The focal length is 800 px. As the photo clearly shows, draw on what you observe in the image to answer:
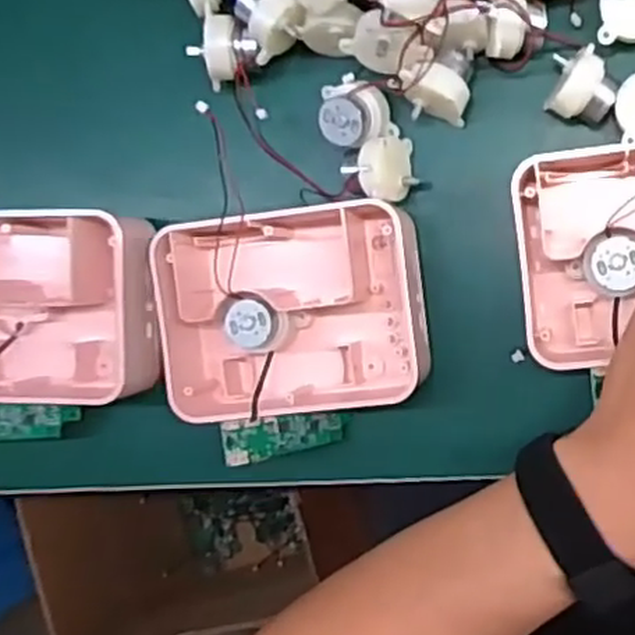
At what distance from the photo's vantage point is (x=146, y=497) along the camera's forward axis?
1.199m

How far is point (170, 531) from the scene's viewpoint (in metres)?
1.197

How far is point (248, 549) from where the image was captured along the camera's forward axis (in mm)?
1207

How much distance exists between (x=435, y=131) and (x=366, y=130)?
38mm

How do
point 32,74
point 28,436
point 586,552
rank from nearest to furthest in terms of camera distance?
point 586,552 → point 28,436 → point 32,74

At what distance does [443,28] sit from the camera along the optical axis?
36.9 centimetres

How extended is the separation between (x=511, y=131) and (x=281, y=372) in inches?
6.85

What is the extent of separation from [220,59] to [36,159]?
0.160m

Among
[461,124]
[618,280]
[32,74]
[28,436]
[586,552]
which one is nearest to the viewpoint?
[586,552]

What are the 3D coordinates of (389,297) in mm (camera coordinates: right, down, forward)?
(39, -11, 417)

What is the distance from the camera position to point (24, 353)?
1.652 feet

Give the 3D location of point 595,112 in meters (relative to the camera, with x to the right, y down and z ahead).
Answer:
(0.132, -0.098, 0.363)

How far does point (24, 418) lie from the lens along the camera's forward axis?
468 mm

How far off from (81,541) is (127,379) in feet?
2.310

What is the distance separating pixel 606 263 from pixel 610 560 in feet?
0.433

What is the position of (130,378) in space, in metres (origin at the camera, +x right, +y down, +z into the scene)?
(-0.091, 0.031, 0.438)

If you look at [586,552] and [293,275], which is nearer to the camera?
[586,552]

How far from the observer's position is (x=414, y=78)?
38.1cm

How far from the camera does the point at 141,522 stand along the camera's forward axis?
3.829 feet

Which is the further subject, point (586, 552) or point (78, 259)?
point (78, 259)

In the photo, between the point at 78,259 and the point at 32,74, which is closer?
the point at 78,259

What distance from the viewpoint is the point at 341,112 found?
15.59 inches

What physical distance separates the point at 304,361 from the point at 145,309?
0.087 m
